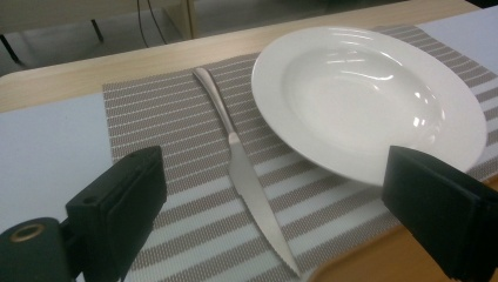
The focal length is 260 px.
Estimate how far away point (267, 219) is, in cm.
19.1
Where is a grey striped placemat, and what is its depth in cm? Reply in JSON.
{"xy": [176, 159], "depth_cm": 22.0}
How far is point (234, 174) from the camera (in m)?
0.21
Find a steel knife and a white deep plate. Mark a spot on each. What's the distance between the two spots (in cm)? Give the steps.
Steel knife: pixel (247, 176), depth ≈ 21.2 cm
White deep plate: pixel (367, 100), depth ≈ 27.1 cm
Offset in the image plane ≈ 14.7 cm
Depth offset = 27.1 − 21.2 = 5.9 cm
Total distance = √(offset in the image plane² + depth offset²) = √(14.7² + 5.9²) = 15.8 cm
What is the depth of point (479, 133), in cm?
21.3
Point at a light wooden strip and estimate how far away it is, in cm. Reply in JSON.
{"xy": [71, 75], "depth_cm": 31.0}
